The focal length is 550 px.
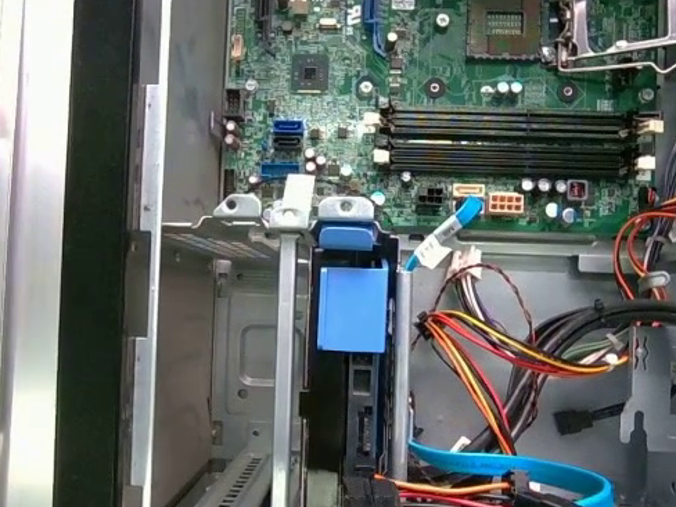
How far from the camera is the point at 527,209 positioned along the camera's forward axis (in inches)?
12.35

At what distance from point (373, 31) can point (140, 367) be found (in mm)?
232

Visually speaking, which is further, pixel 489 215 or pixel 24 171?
pixel 24 171

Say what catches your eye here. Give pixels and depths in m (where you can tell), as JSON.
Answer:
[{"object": "flat blue data cable", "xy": [478, 457]}, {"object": "grey sheet-metal drive cage", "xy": [250, 410], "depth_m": 0.325}, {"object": "green motherboard", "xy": [450, 35], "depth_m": 0.325}, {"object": "disk", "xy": [352, 315], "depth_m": 0.172}]

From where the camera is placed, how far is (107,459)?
0.156 metres

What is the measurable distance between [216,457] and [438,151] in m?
0.221

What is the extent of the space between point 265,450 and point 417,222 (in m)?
0.162

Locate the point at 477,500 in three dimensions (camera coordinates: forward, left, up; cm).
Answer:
(16.5, -4.3, -7.7)

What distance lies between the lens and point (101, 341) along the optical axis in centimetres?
15.9

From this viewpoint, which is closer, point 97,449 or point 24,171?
point 97,449

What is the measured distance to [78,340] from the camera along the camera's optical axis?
159mm

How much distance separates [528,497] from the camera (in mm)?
122

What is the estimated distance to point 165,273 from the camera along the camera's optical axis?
240 millimetres

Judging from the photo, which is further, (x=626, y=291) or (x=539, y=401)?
(x=539, y=401)

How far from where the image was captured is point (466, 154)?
312 millimetres

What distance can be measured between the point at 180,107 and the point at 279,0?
10.6 cm

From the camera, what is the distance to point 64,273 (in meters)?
0.161

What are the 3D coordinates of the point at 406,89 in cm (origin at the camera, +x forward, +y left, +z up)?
(32.4, -4.0, 9.5)
